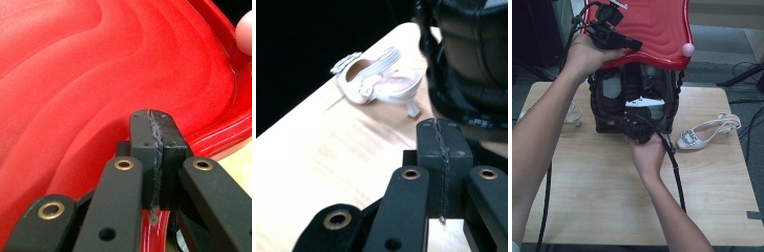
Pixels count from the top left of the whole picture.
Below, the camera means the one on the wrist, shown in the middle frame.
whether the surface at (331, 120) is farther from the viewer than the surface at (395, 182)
yep

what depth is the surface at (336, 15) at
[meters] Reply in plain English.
1.113 metres.

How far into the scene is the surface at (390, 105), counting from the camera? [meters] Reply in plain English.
Maybe 0.370 metres.

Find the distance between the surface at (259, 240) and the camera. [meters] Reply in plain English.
That's 0.300 metres.

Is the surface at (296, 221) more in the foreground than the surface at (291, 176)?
yep

